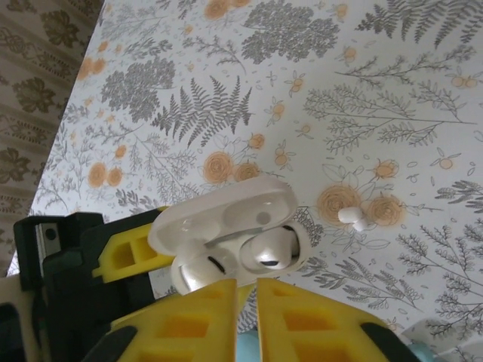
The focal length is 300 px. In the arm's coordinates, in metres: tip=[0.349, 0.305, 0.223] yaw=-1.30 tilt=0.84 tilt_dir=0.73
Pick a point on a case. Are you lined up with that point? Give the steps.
Case: pixel (227, 219)
Where the gripper would land, going straight down: (346, 276)
Gap right in the picture ≈ -0.012 m
Gap up in the picture ≈ 0.025 m
Picture right, in the arm's axes = (cos(yaw), sin(yaw)) = (cos(-1.30), sin(-1.30)) = (0.267, -0.964)
Picture up, in the arm's axes = (-sin(yaw), cos(yaw)) = (0.964, 0.267)
Move = gap right × picture right + gap up × picture up = -0.012 × (0.267, -0.964) + 0.025 × (0.964, 0.267) = (0.021, 0.018) m
Goal = tip + move = (0.349, 0.305) + (0.021, 0.018) = (0.370, 0.323) m
Length of the move = √(0.021² + 0.018²) = 0.028 m
Lined up (within 0.02 m)? 0.028 ≥ 0.02, so no
